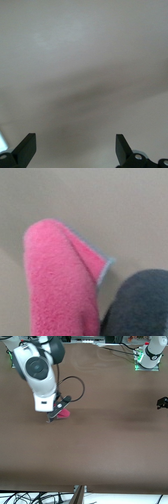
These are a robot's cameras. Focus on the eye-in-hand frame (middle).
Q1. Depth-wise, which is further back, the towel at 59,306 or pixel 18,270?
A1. Pixel 18,270 is further away.

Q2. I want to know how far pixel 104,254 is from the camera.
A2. Roughly 470mm from the viewpoint.

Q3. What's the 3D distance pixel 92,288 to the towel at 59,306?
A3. 31mm or so.

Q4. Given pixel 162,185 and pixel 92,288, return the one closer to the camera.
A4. Pixel 92,288 is nearer the lens.

